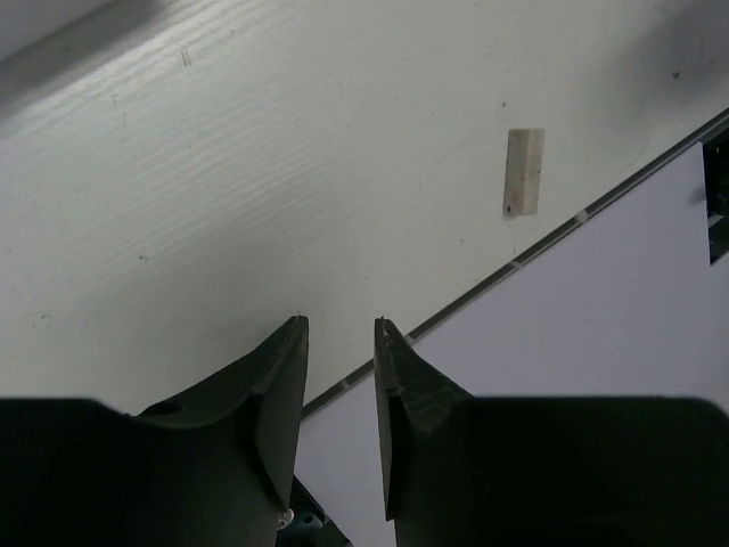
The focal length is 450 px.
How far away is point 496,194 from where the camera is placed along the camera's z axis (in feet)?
0.98

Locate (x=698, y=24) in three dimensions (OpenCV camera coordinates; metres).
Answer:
(0.248, -0.183, 0.321)

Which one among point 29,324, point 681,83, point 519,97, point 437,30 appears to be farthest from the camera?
point 681,83

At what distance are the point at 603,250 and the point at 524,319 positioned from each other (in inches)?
3.37

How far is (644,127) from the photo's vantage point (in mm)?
330

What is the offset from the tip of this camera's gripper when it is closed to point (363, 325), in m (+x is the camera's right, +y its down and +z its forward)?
(0.010, 0.014, 0.139)

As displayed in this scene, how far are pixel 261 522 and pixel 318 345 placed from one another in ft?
0.65

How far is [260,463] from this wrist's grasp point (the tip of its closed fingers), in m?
0.07

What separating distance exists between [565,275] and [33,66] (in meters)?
0.35

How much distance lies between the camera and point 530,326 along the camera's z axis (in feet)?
1.12

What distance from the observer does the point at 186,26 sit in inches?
8.10

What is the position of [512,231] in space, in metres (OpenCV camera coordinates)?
(0.109, -0.032, 0.312)

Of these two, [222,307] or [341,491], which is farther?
[341,491]

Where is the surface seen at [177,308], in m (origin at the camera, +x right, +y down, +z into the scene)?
(-0.097, 0.016, 0.241)

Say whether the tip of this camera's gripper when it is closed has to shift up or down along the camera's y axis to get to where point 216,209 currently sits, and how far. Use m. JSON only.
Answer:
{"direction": "up", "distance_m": 0.053}

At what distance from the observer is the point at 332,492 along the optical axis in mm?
317

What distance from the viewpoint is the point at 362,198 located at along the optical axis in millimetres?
263

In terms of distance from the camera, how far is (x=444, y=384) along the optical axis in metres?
0.09

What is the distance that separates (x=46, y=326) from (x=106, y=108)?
0.11m

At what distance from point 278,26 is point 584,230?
0.26m

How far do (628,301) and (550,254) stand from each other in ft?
0.36

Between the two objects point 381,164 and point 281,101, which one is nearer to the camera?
point 281,101

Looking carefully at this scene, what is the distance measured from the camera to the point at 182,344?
248mm

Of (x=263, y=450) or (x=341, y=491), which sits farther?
(x=341, y=491)

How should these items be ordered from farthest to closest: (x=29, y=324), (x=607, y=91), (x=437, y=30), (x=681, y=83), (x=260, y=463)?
(x=681, y=83) > (x=607, y=91) > (x=437, y=30) > (x=29, y=324) > (x=260, y=463)

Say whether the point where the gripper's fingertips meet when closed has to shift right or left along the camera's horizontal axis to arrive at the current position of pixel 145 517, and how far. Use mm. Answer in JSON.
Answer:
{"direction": "left", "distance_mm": 16}

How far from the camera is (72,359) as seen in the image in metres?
0.23
